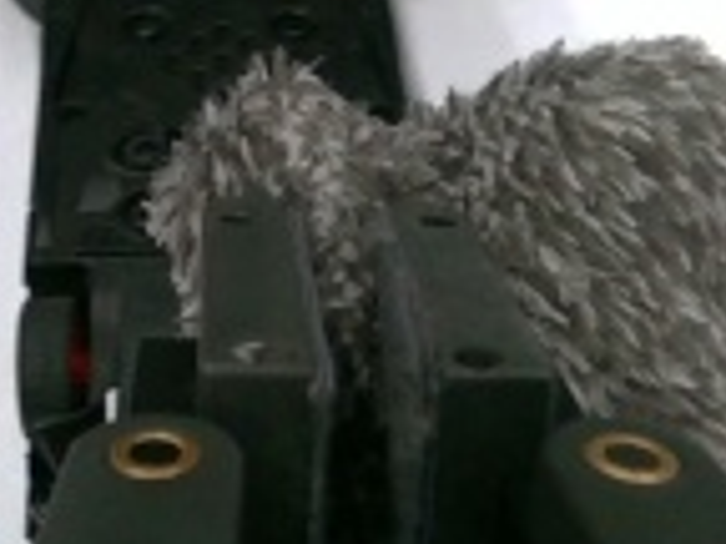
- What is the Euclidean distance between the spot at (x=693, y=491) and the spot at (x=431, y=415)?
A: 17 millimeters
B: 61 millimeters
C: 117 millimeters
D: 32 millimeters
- A
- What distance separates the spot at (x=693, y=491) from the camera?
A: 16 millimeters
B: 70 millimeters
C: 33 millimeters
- B
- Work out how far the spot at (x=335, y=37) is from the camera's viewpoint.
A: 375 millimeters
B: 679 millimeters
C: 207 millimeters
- C
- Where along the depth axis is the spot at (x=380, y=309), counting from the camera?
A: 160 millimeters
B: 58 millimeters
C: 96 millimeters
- C
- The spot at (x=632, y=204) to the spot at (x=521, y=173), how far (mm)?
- 13 millimeters
